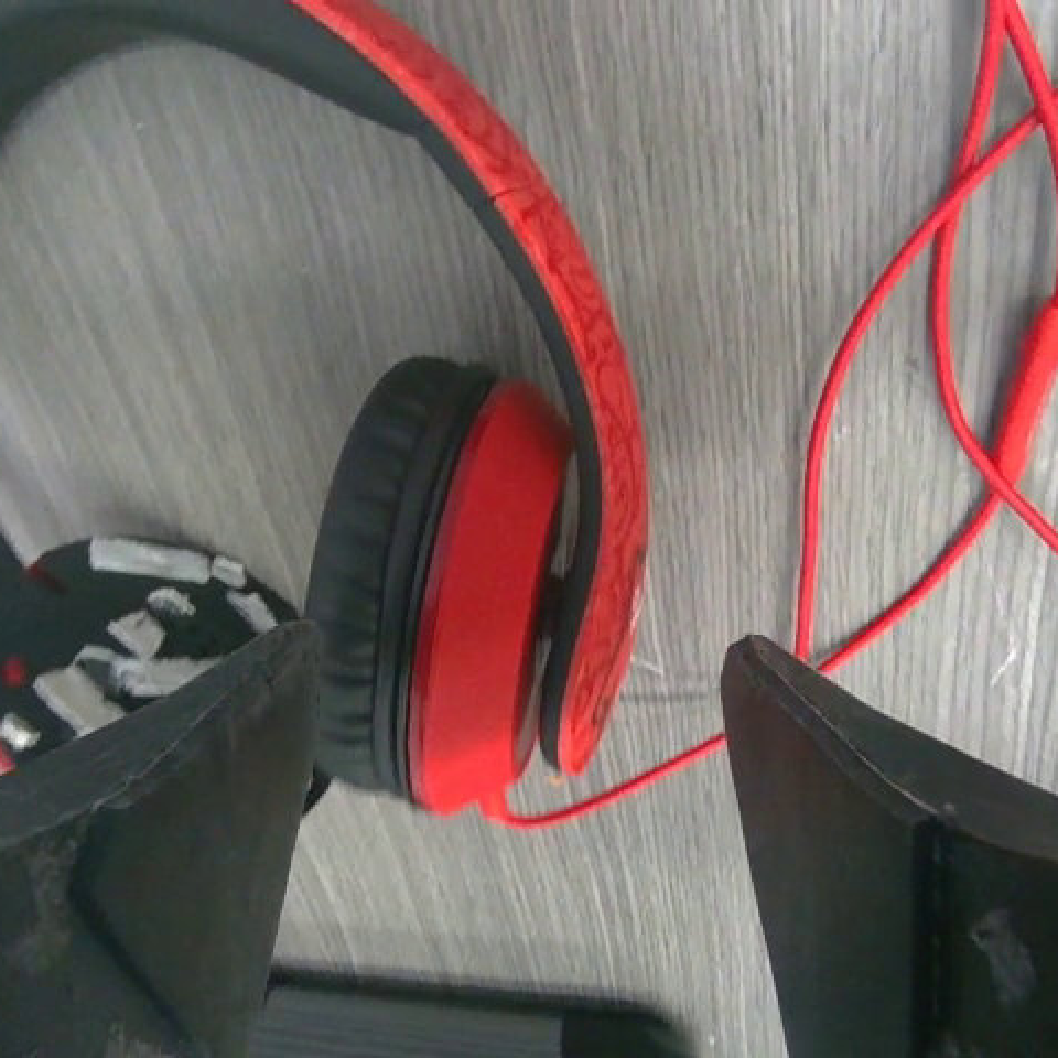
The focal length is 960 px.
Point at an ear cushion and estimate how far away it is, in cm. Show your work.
Position in the image: (389, 486)
Endpoints: (340, 779), (426, 358)
Span in pixels = sqrt((426 - 340)^2 + (779 - 358)^2) = 430 px
Real span: about 7.7 cm
Depth = focal length * real span / span in pixels = 960 * 7.7 / 430 = 17.2 cm
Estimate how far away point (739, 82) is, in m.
0.175
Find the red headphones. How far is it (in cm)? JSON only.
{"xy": [441, 594], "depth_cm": 15.1}
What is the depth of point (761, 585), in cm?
23.3
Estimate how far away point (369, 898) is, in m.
0.331
